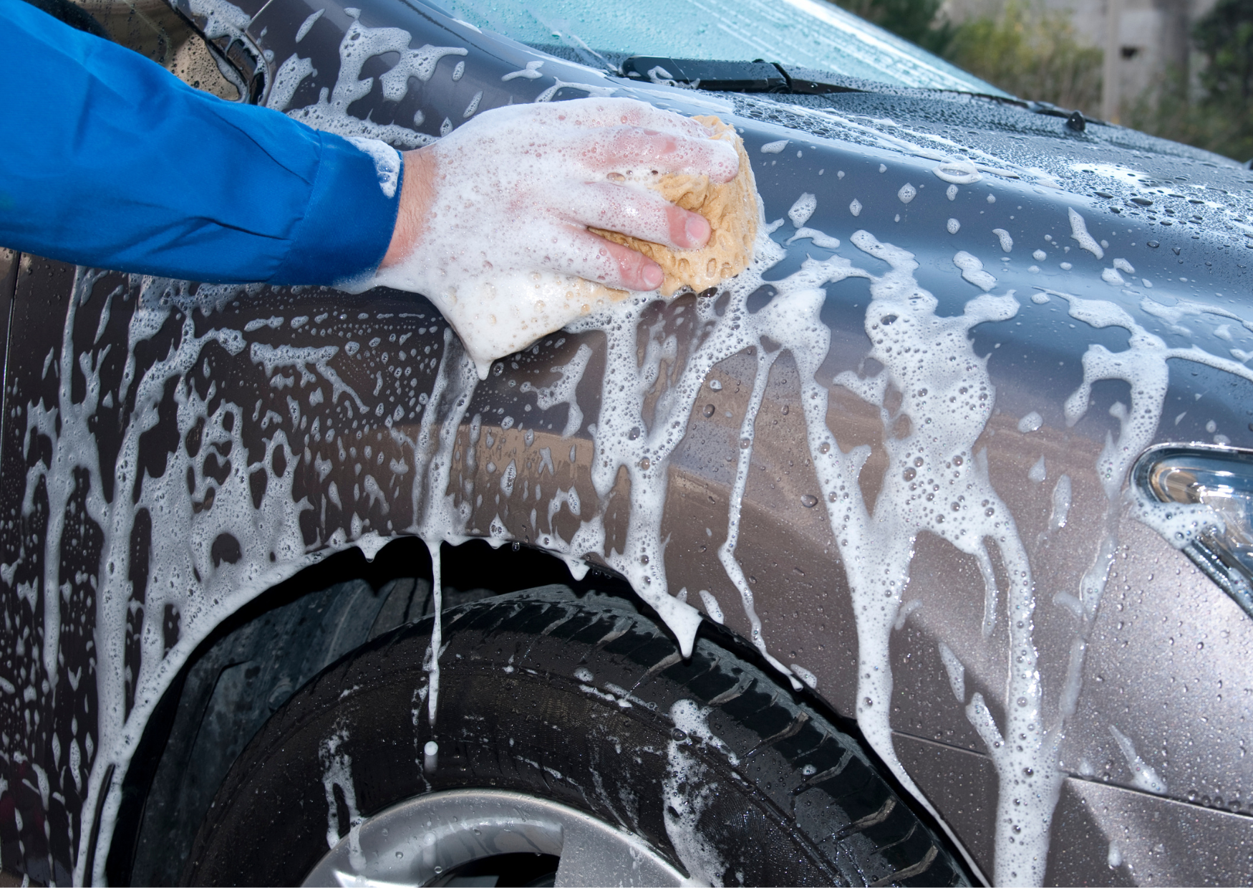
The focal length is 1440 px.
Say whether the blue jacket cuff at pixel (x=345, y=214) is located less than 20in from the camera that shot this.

no

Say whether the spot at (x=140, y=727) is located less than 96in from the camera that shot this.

yes

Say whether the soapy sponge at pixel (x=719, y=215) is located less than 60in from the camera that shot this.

yes

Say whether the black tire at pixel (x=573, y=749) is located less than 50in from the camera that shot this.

yes

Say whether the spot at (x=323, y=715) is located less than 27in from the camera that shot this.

no

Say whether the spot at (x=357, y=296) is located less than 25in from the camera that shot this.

no

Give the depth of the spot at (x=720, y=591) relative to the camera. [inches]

33.1in

